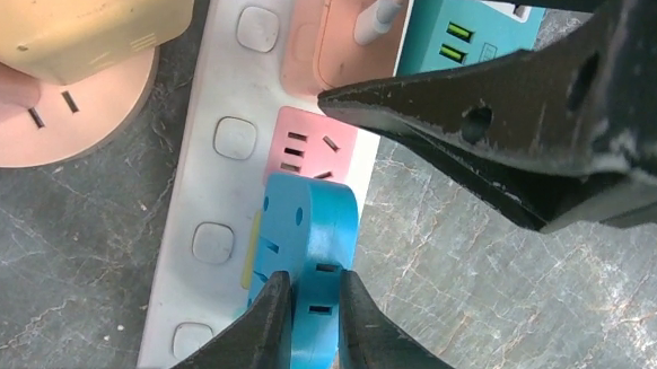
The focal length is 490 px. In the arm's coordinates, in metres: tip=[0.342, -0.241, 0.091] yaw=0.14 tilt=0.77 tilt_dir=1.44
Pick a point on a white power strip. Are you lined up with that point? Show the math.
White power strip: pixel (237, 96)
Where the gripper would land if lowered straight down: (314, 282)
Error right in the image ≈ -0.017 m
Error up in the image ≈ 0.061 m
Image right, in the arm's axes = (cos(yaw), sin(yaw)) = (cos(0.14), sin(0.14)) = (0.990, 0.140)
Image up, in the arm's axes = (-sin(yaw), cos(yaw)) = (-0.140, 0.990)
Move = error right · image right + error up · image up = -0.017 · (0.990, 0.140) + 0.061 · (-0.140, 0.990) = (-0.025, 0.058) m
New position = tip + move = (0.342, -0.241) + (-0.025, 0.058) = (0.317, -0.183) m
Distance to move = √((-0.025)² + 0.058²) = 0.063 m
Lined up (within 0.02 m)? 0.063 ≥ 0.02, so no
